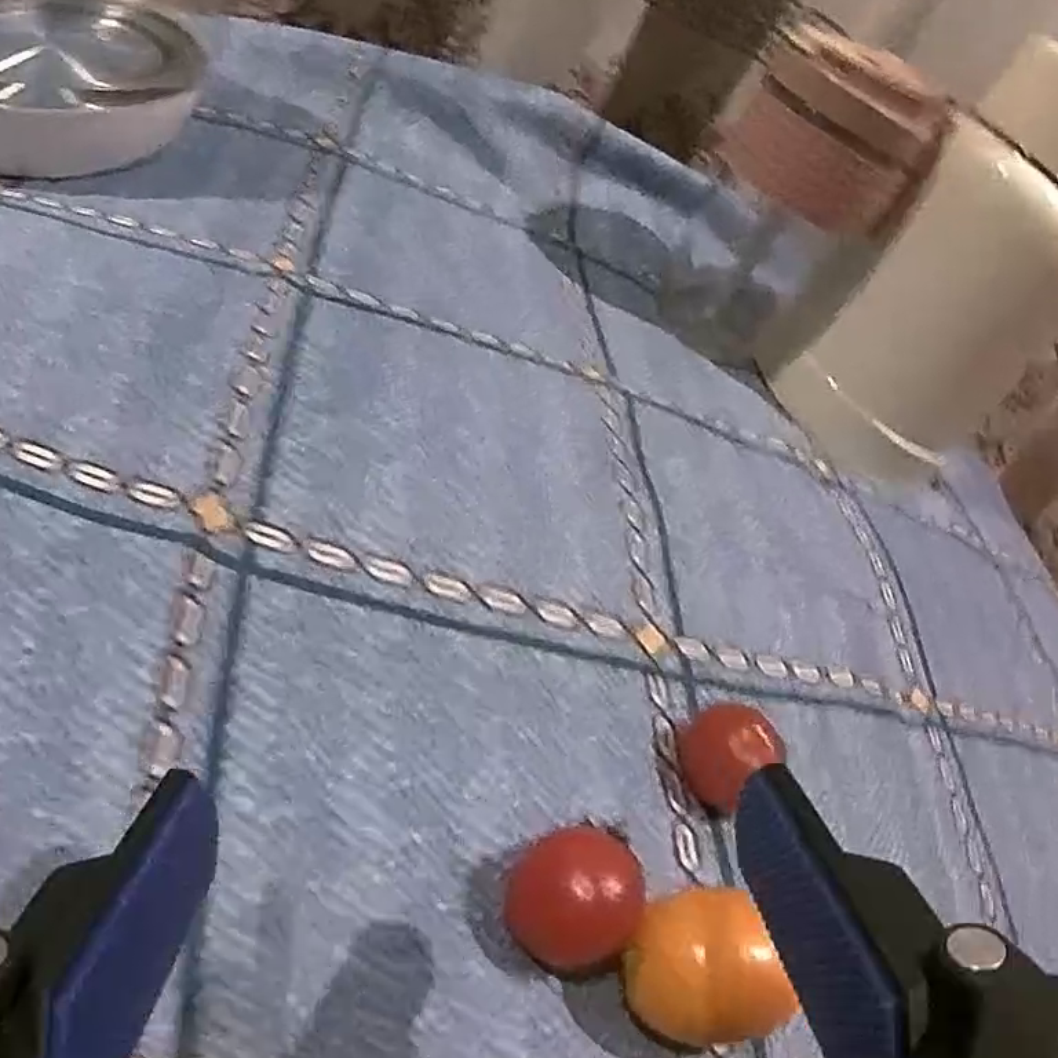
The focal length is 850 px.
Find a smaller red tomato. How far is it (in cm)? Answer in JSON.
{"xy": [726, 741], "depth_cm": 20.3}
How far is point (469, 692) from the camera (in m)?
0.20
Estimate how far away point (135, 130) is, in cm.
29.1
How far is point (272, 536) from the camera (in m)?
0.21
